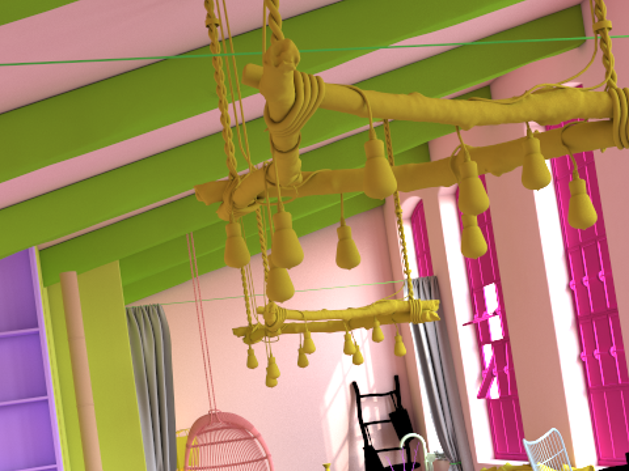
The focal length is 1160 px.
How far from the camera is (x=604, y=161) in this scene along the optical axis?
8.22 metres

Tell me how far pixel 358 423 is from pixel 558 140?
33.3 ft

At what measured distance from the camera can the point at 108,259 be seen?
949 centimetres

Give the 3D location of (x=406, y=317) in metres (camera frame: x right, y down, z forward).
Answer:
(0.76, 0.67, 9.48)

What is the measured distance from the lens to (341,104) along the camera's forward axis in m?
3.48

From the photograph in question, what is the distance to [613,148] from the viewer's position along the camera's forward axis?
806 cm

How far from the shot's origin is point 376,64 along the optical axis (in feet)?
25.1

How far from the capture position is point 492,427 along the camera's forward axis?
11.8 meters

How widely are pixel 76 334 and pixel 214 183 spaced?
175 inches

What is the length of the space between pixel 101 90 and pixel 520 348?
18.7ft

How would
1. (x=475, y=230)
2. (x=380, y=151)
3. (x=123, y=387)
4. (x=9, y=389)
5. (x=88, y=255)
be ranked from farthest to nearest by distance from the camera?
1. (x=123, y=387)
2. (x=88, y=255)
3. (x=9, y=389)
4. (x=475, y=230)
5. (x=380, y=151)

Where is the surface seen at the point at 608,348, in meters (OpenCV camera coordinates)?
(2.31, 0.89, 8.94)

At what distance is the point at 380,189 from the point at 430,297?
9.13m

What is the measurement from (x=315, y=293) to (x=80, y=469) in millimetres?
4626

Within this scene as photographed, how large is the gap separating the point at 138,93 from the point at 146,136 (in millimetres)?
1471

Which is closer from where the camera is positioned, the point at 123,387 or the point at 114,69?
the point at 114,69

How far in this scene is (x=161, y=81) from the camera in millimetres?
5640

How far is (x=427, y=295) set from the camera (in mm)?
12347

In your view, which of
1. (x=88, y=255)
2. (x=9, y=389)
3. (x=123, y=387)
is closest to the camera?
(x=9, y=389)

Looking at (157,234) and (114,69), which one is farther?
(157,234)

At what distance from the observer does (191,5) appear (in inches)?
199

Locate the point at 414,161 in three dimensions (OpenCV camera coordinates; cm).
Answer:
(106, -77, 1224)

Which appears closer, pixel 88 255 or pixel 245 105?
pixel 245 105
